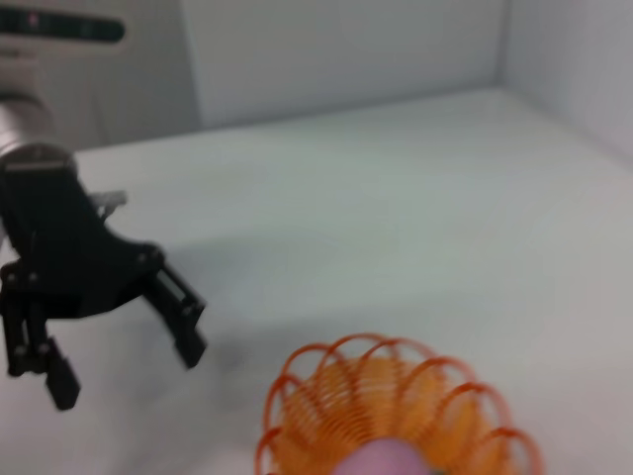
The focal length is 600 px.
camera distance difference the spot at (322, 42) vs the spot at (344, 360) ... 40.2cm.
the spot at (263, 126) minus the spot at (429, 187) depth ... 17.1cm.
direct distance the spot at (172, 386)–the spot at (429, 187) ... 31.3cm.
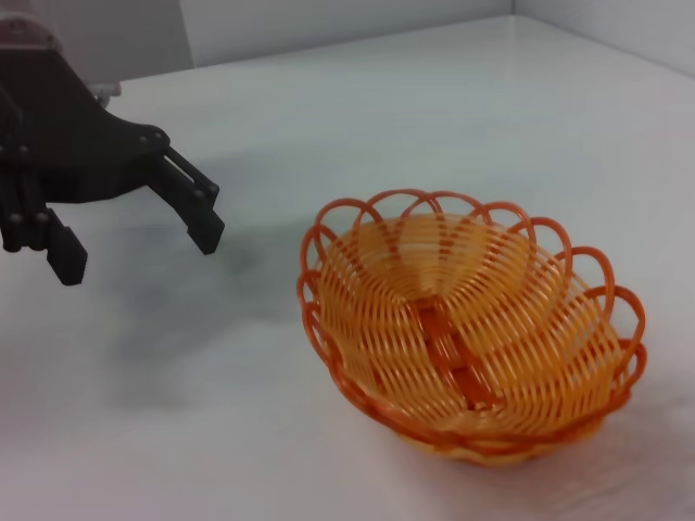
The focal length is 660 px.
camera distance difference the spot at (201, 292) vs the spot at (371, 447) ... 10.2cm.
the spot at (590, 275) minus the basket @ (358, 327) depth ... 4.8cm.
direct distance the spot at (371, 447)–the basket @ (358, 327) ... 5.4cm.
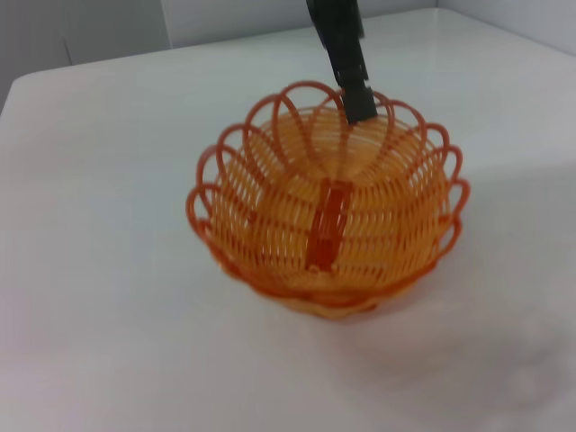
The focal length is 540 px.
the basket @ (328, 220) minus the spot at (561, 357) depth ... 7.2cm.
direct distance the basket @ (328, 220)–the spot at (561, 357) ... 13.0cm.
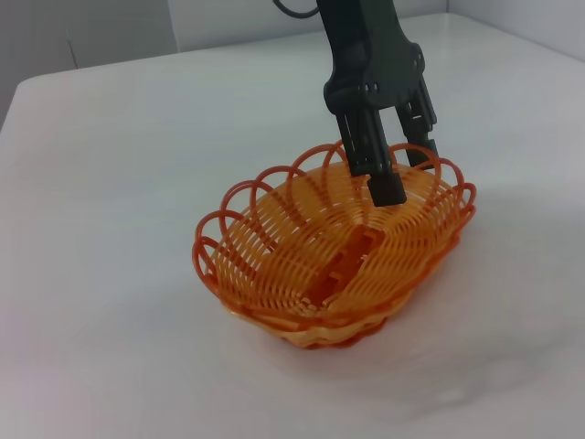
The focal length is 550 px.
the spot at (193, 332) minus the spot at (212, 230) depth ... -7.8cm.
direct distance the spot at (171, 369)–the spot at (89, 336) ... 5.2cm.
